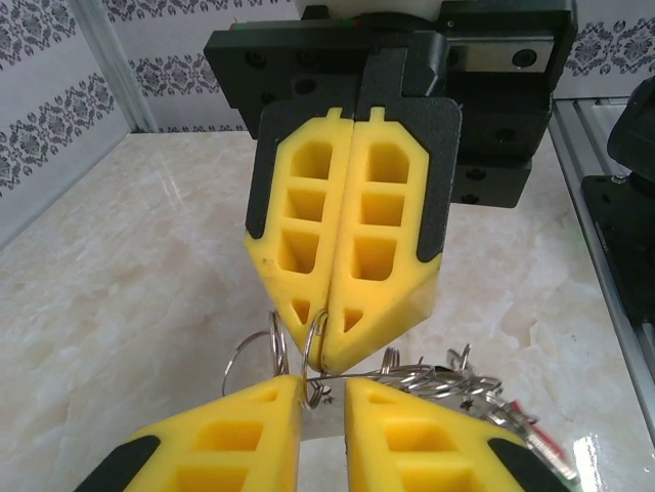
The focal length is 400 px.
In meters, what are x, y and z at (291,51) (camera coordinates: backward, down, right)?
(-0.113, -0.055, -0.008)

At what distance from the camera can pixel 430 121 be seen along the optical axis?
0.316 feet

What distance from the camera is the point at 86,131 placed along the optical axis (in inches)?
27.57

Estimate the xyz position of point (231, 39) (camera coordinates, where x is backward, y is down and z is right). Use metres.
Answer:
(-0.117, -0.062, -0.026)

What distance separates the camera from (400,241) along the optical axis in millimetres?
95

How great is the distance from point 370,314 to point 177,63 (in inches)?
29.97

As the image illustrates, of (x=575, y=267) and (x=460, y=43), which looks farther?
(x=575, y=267)

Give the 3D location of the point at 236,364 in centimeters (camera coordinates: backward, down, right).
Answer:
(-35.5, 10.1, -7.4)

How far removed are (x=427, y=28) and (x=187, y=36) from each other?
0.689 metres

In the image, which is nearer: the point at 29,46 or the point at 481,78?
the point at 481,78

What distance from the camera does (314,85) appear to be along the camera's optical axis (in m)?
0.111

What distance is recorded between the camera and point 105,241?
51.5 centimetres

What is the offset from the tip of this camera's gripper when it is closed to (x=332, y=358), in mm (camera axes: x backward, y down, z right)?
(-4, -8, 2)

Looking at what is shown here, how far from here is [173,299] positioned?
1.389ft

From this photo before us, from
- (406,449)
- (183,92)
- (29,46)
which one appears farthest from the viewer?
(183,92)

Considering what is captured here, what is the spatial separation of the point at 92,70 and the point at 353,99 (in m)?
0.781

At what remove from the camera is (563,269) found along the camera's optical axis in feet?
1.238

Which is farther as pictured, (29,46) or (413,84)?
(29,46)

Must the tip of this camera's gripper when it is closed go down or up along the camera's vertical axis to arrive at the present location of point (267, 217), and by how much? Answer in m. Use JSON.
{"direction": "up", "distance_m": 0.042}

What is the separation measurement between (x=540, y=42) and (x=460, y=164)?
0.043m

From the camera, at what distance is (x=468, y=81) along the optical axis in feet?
0.395

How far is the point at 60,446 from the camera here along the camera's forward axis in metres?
0.322

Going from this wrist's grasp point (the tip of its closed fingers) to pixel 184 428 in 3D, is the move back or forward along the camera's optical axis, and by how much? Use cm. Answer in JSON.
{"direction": "back", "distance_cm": 2.7}

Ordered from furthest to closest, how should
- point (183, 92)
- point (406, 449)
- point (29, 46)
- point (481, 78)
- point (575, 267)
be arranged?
point (183, 92) > point (29, 46) > point (575, 267) > point (481, 78) > point (406, 449)

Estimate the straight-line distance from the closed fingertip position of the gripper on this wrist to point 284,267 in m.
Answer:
0.033

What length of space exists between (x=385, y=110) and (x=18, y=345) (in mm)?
467

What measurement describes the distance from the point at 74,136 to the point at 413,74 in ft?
2.437
